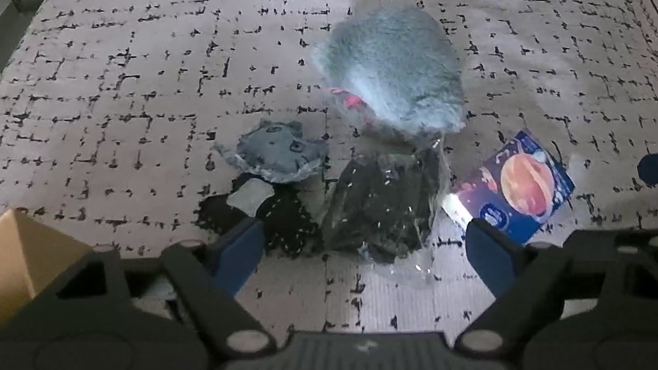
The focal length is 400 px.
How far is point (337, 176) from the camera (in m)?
0.25
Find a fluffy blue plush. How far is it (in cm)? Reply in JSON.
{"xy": [392, 57], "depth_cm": 22.4}
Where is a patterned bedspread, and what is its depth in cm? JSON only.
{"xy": [181, 33], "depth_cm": 32.1}
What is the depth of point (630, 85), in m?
0.30
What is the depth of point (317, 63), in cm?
24.1
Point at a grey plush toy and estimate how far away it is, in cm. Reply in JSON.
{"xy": [273, 152], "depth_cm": 23.8}
